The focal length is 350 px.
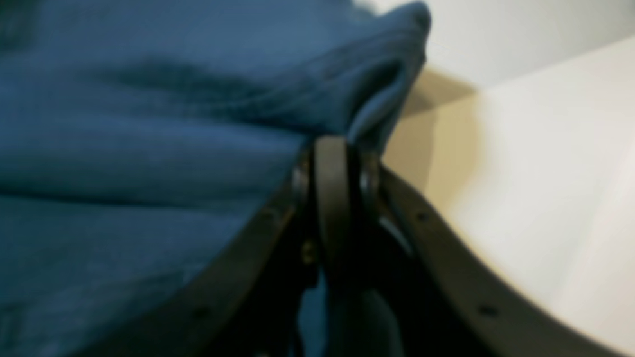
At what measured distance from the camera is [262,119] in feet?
0.460

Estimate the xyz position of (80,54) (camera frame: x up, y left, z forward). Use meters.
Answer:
(0.050, 0.096, 0.154)

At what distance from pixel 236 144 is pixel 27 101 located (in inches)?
3.31

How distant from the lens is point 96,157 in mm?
138

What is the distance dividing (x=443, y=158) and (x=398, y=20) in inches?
2.33

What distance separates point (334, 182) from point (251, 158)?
0.049 metres

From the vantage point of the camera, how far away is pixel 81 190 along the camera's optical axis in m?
0.140

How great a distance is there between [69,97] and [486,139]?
0.173 m

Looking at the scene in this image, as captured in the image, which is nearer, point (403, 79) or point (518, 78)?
point (403, 79)

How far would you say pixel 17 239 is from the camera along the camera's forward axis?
136 millimetres

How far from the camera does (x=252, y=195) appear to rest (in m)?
0.138

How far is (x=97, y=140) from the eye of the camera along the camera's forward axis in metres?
0.140

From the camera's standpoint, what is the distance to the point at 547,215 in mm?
142

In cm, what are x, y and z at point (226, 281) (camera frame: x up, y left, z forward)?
(-1.9, 1.6, 6.5)

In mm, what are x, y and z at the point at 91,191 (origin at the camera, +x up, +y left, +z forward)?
(-5, 84, 140)

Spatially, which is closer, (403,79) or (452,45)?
(403,79)

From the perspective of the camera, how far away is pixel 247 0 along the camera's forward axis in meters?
0.159

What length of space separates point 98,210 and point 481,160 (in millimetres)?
155

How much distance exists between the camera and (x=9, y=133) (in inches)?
5.59

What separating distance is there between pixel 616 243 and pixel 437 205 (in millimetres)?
79
